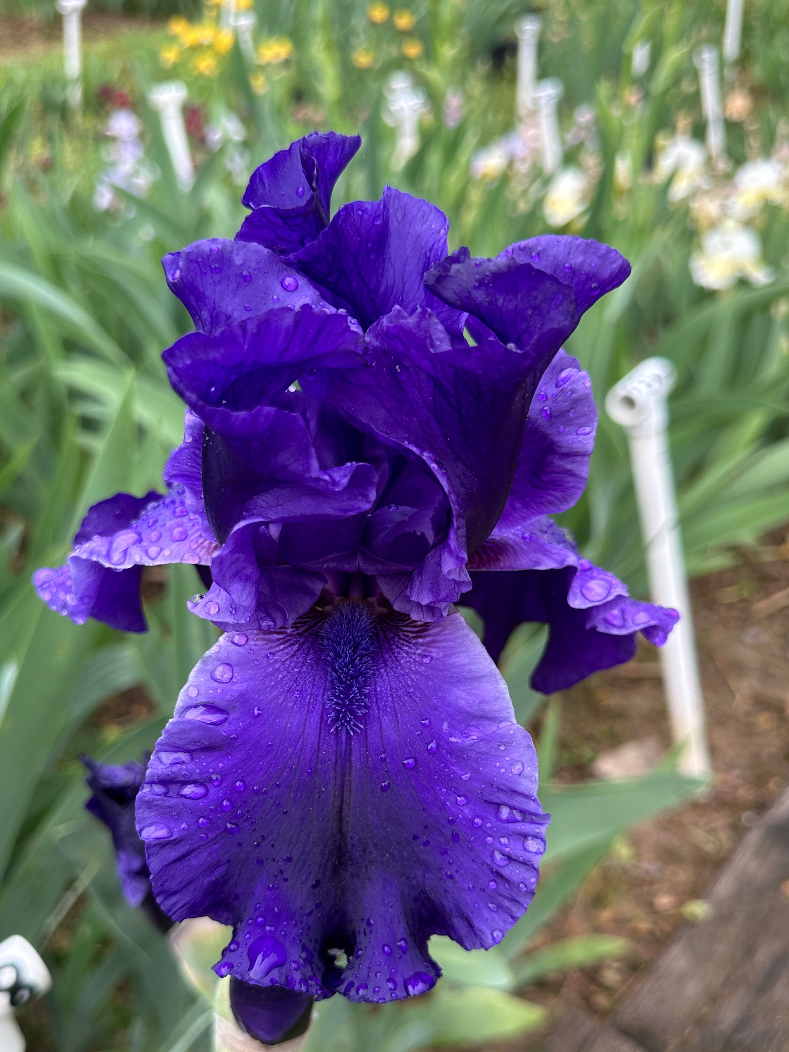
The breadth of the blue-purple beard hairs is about 0.3 in.
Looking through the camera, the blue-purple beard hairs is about 9.5 in away.
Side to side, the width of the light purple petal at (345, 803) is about 2.6 in.
